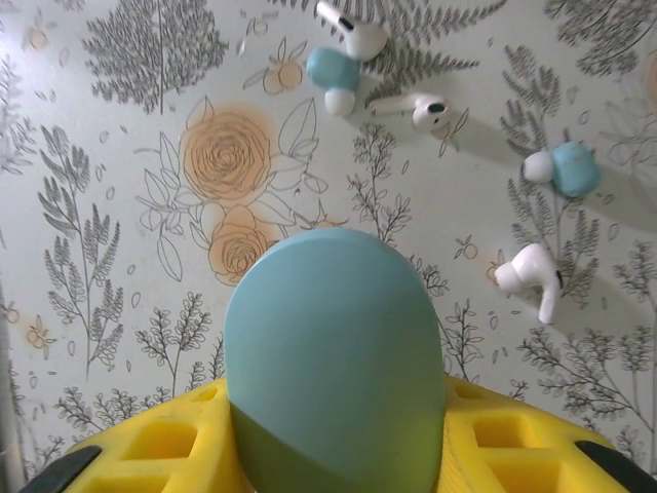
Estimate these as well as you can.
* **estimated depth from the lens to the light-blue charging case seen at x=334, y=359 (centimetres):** 6.9
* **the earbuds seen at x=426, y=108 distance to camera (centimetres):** 15.0
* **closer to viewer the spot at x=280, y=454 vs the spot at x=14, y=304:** spot at x=280, y=454
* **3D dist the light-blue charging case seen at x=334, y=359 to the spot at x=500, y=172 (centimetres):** 12.8
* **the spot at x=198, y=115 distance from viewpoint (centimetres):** 17.2
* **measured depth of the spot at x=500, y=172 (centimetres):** 16.4
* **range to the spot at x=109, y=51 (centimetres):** 17.4
